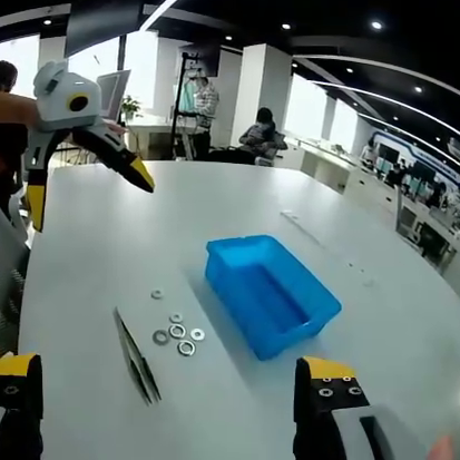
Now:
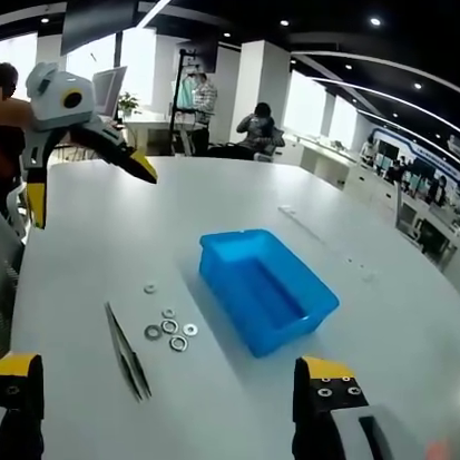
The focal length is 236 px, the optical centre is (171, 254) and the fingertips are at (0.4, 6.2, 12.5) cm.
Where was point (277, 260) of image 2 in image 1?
[281, 265]
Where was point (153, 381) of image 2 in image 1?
[162, 385]
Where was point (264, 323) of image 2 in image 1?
[269, 327]
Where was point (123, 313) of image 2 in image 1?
[131, 319]
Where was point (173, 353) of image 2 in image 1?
[180, 358]
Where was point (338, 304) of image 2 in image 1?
[340, 309]
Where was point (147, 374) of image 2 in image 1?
[157, 379]
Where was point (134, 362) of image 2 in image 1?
[144, 367]
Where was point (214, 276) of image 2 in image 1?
[220, 282]
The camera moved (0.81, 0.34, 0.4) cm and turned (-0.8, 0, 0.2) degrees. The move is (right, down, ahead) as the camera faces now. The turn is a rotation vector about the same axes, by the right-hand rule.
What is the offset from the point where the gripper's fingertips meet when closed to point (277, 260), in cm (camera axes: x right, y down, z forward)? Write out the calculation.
In image 1: (281, 265)
Lens distortion: small
Without the rotation = (281, 265) rotated by (0.8, 0, -0.2) degrees = (281, 261)
Parallax in x = 281 - 277 = 4 px, too small to triangulate
Estimated depth: about 32.4 cm
Right of the camera: about 15.7 cm
Down from the camera: about 0.8 cm
Offset = (right, down, depth) - fingertips = (15.7, 0.8, 32.4) - (0.4, 6.2, 12.5) = (15.3, -5.4, 19.9) cm
Would closing now pinch that exact spot? no
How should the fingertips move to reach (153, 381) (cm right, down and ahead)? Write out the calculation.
In image 1: (162, 385)
Lens distortion: large, but it mostly cancels out here
Without the rotation = (162, 385) rotated by (0.8, 0, -0.2) degrees = (163, 381)
Parallax in x = 163 - 153 = 10 px
Pixels from centre = 163 - 171 = -8 px
Depth = (focal length * move right - pixels from centre * move ahead) / parallax = (236 * 0.81 - (-8) * 0.4) / 10 = (191.16 - (-3.2)) / 10 = 194.36 / 10 = 19.4 cm
Right of the camera: about -1.7 cm
Down from the camera: about 11.6 cm
Offset = (right, down, depth) - fingertips = (-1.7, 11.6, 19.4) - (0.4, 6.2, 12.5) = (-2.1, 5.4, 6.9) cm
Would closing now pinch that exact spot? no
